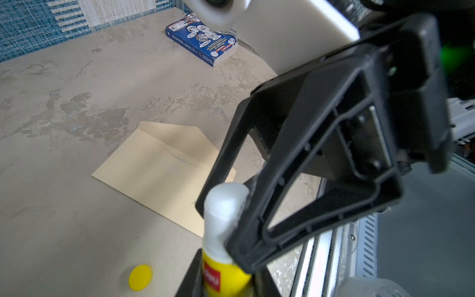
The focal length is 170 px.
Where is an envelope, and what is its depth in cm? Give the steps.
Location: (159, 166)
Edges: (146, 206), (191, 126)
Apparent size = √((191 − 146)² + (206 − 126)²) = 92 px
Physical size ≈ 17.2 cm
Depth = focal length × physical size / apparent size = 170 × 17.2 / 92 = 31.8 cm
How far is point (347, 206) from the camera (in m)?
0.072
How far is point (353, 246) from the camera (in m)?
0.308
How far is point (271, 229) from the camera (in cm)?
6.9
